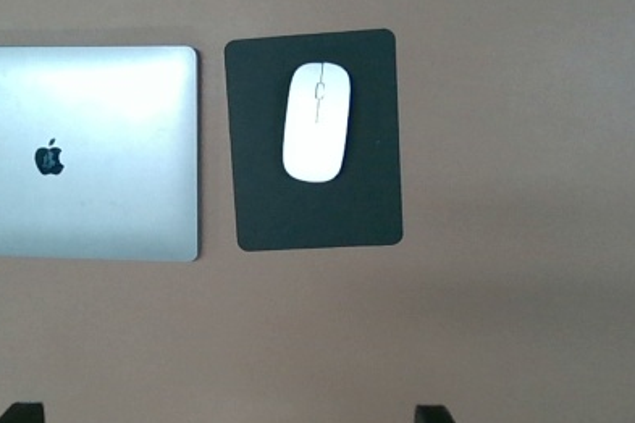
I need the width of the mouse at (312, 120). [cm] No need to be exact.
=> approximately 6 cm
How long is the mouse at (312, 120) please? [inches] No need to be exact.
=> approximately 4 in
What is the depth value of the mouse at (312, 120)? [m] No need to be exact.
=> approximately 0.59 m
